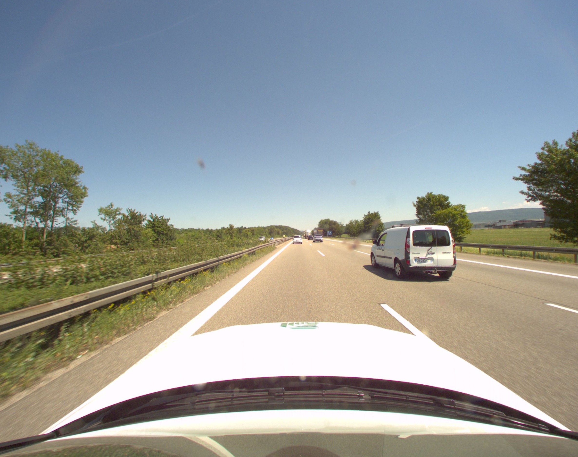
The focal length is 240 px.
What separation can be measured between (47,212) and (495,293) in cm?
3678

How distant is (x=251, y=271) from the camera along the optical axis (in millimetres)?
10209

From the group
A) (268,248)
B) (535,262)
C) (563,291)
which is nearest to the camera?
(563,291)

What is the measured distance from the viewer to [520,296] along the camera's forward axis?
5.32m

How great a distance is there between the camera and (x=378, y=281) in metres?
7.63

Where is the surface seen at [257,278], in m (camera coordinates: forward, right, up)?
(8.40, -1.11, -1.78)

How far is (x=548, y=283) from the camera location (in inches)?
262

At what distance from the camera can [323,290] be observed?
644cm

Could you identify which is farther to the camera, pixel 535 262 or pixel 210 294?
pixel 535 262

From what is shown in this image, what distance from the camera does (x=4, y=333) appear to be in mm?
2666

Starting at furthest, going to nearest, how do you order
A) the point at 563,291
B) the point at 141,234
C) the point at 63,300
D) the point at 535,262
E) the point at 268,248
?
the point at 141,234 → the point at 268,248 → the point at 535,262 → the point at 563,291 → the point at 63,300

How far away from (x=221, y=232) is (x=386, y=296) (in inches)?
3011

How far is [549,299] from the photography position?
509 centimetres

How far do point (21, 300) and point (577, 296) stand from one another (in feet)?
34.9

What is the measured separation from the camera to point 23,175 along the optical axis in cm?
2438

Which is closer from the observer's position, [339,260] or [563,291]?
[563,291]

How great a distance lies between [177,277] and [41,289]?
108 inches

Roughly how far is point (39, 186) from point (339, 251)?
29.5 m

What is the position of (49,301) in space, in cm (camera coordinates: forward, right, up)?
(348, -343, -103)

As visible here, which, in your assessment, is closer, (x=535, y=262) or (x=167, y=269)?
(x=167, y=269)

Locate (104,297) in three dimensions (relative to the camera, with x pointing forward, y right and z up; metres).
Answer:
(4.09, -3.12, -1.16)

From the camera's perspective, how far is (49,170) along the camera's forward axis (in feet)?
81.1

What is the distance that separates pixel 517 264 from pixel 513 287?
6.33 meters
